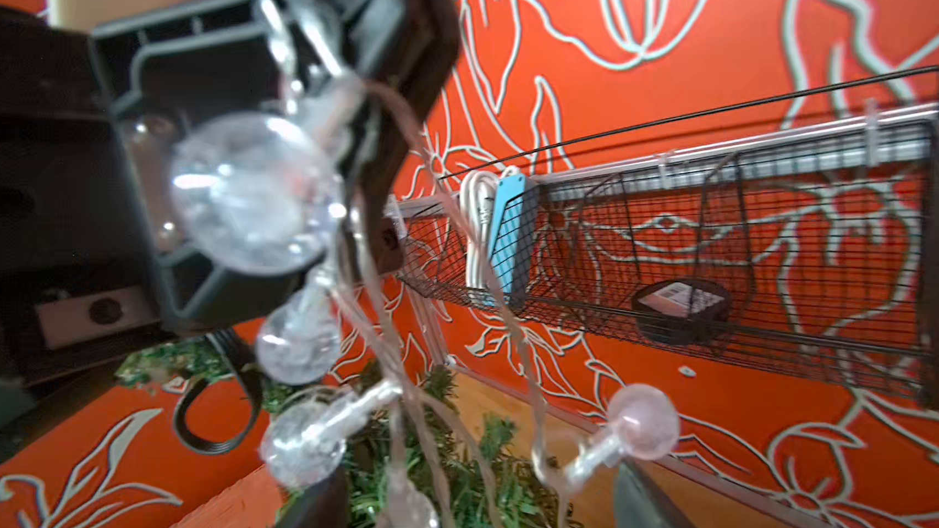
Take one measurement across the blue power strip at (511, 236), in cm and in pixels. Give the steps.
Real span ≈ 15.0 cm
Opposite edges: (506, 299), (517, 174)
Apparent span = √((517 − 506)² + (299 − 174)²) = 125 px
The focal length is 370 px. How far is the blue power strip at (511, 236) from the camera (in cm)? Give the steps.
Depth = focal length × real span ÷ apparent span = 370 × 15.0 ÷ 125 = 44.4 cm
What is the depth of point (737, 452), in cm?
47.6
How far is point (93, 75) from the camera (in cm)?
8.8
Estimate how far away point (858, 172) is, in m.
0.294
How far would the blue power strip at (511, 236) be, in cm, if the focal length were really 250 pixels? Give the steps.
Depth = focal length × real span ÷ apparent span = 250 × 15.0 ÷ 125 = 30.0 cm
